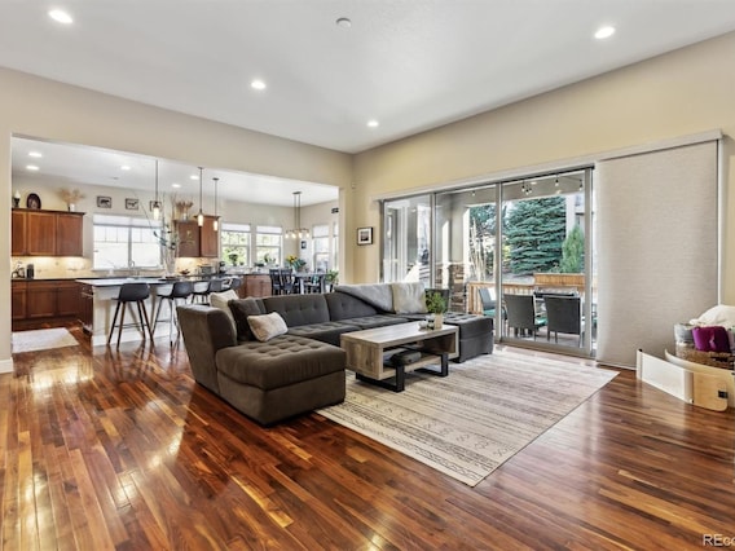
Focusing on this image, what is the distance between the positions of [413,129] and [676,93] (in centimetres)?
354

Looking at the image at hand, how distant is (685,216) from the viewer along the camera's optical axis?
3931 millimetres

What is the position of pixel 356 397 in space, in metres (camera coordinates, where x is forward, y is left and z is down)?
(3.45, 0.10, 1.12)

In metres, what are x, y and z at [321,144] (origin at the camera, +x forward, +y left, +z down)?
(7.11, 0.86, -2.48)

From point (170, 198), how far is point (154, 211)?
380 cm

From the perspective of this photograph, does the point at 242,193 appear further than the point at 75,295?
Yes

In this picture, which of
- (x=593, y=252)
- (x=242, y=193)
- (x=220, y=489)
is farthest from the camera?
(x=242, y=193)

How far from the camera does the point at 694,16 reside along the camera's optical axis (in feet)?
11.2

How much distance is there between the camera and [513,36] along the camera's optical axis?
3.68 m

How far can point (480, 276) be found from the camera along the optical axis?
6080mm

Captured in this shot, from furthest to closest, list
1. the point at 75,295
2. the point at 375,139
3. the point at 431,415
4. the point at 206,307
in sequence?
the point at 75,295 → the point at 375,139 → the point at 206,307 → the point at 431,415

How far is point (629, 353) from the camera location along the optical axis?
172 inches

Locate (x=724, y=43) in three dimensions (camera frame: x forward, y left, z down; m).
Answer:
(3.70, -3.56, -2.32)

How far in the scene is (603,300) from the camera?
4557mm

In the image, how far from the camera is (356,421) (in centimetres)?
293

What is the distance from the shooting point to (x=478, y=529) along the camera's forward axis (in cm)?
173

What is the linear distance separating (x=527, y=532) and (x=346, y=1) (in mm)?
3903

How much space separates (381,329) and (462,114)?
143 inches

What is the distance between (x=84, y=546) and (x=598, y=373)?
4.59m

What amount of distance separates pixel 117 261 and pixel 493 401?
9626 mm

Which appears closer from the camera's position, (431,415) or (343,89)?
(431,415)

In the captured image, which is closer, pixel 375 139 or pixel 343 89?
pixel 343 89

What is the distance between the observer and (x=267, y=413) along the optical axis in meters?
2.82
